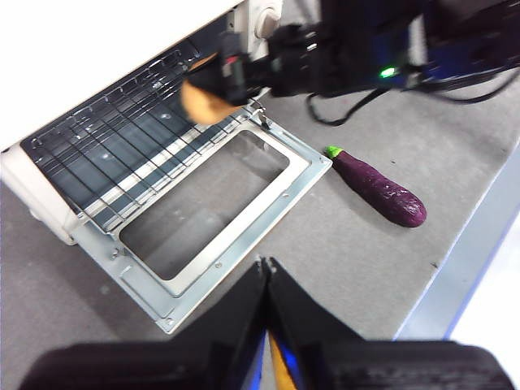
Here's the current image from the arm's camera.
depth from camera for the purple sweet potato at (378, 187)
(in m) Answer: 0.491
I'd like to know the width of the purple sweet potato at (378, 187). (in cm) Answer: 4.3
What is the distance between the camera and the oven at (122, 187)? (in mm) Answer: 453
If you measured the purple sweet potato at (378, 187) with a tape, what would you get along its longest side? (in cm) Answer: 14.7
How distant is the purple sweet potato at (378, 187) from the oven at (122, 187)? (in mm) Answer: 327
